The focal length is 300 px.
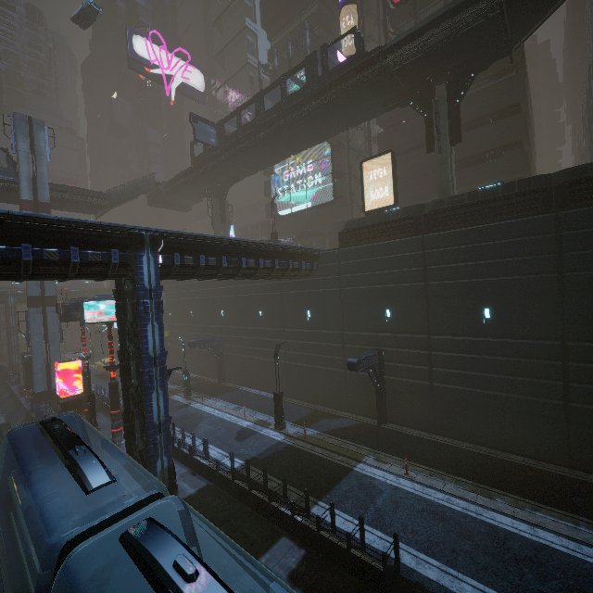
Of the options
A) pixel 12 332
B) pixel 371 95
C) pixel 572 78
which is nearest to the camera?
pixel 371 95

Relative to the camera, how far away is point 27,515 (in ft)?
32.4

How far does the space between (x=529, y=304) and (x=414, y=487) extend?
10343 millimetres

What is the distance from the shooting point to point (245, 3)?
49.6 metres

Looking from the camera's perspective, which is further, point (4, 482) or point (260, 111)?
point (260, 111)

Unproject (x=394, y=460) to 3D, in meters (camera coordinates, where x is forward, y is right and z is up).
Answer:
(15.41, 5.08, -8.50)

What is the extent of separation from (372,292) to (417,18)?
2561 cm

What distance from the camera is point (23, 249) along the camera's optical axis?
9.94 metres

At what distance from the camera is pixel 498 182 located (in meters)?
16.7

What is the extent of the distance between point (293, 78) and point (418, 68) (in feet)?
37.3

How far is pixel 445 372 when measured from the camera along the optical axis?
1712 cm

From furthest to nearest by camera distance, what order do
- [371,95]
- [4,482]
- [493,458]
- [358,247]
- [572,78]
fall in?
1. [572,78]
2. [371,95]
3. [358,247]
4. [493,458]
5. [4,482]

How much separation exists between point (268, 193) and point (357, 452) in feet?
113

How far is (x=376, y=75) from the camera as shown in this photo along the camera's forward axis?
20031 mm

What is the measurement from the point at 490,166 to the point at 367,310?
16.3 meters

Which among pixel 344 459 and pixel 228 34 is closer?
pixel 344 459

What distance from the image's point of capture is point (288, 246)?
2005 cm

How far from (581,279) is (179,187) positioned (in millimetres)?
38973

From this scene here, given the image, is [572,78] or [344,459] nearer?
[344,459]

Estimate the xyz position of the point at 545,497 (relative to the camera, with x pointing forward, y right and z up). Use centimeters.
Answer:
(1216, 1020, -822)

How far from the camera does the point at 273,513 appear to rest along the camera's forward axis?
11.6m

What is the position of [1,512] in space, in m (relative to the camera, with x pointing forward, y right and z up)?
(10.13, -10.09, -7.39)

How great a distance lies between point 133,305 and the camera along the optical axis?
1501 cm
